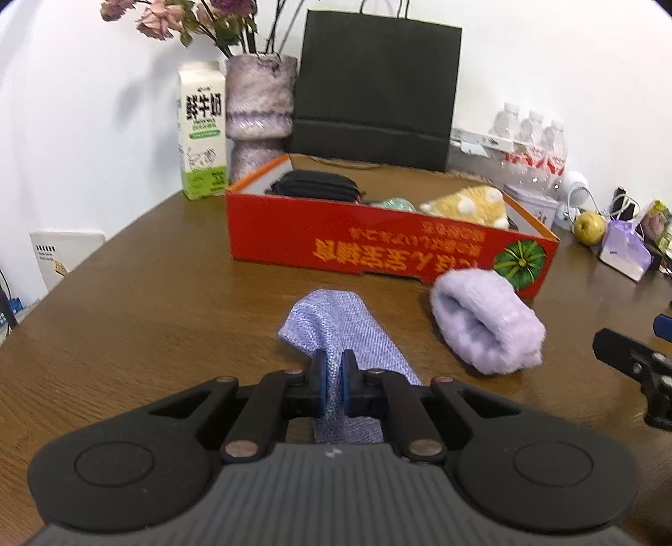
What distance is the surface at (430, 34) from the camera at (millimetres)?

356

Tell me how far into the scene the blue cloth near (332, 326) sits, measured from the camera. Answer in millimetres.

172

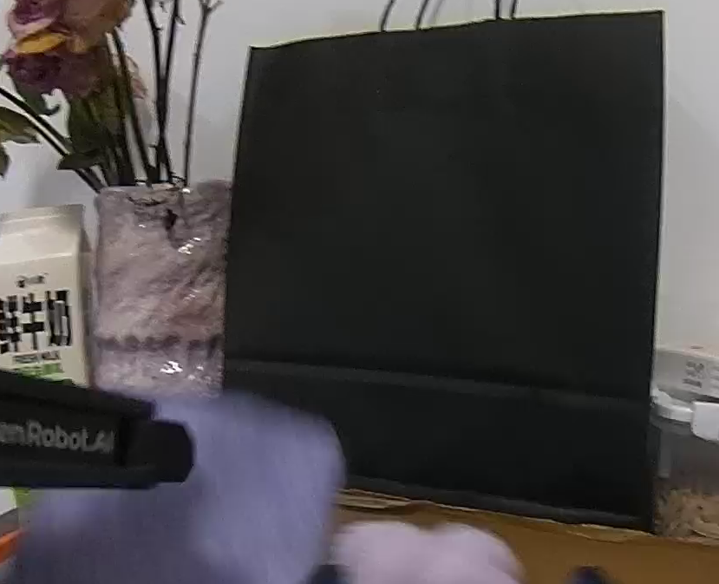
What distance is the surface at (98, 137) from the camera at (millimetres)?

426

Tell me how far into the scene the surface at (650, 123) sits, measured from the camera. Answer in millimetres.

278

